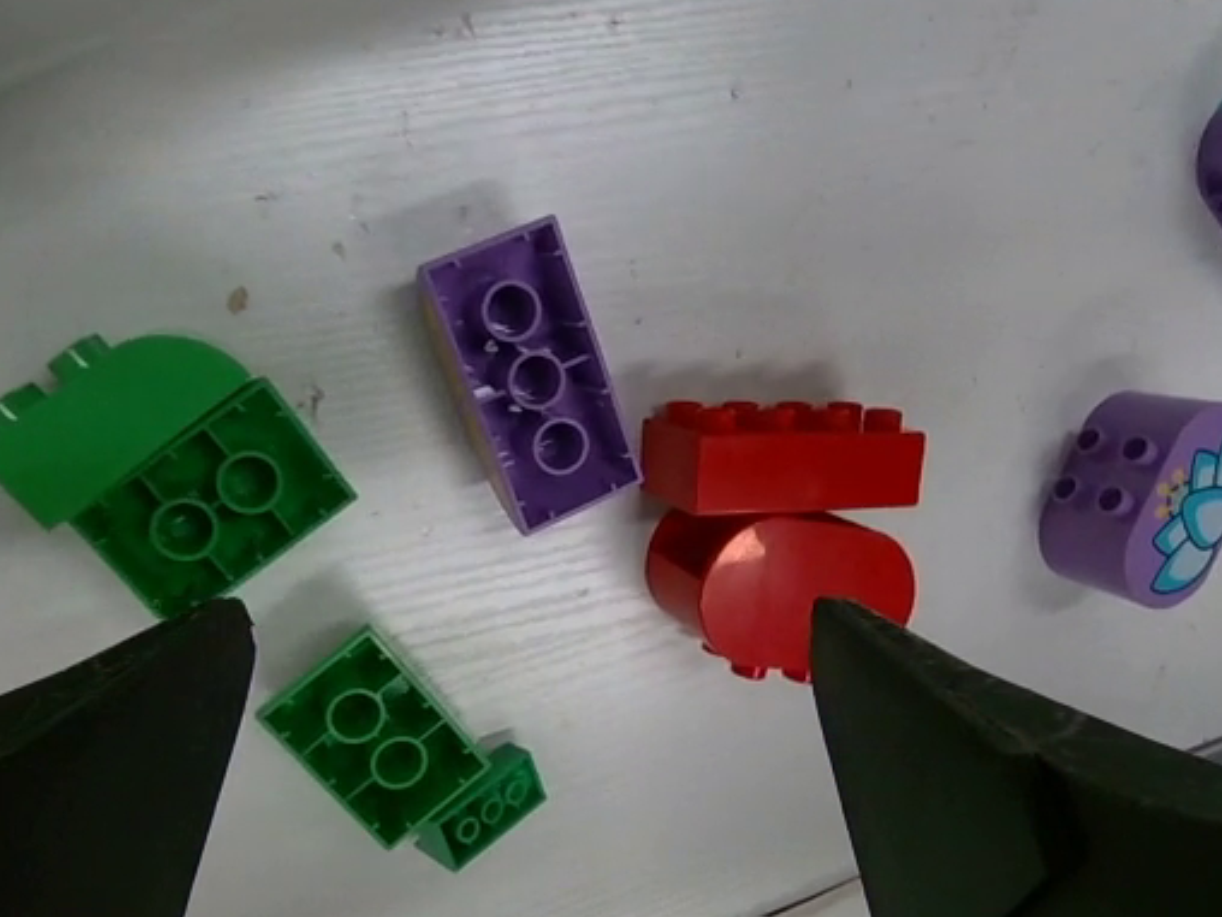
If the camera image is displayed rotated a half-turn, which side, right or left, would the purple lego at (508, 316) be on relative to the red lego at (737, 456)?
(1) left
(2) right

2

Suppose a caption reads 'the purple lego at (508, 316) appears on the right side of the red lego at (737, 456)'. Is the caption correct?
(1) no
(2) yes

1

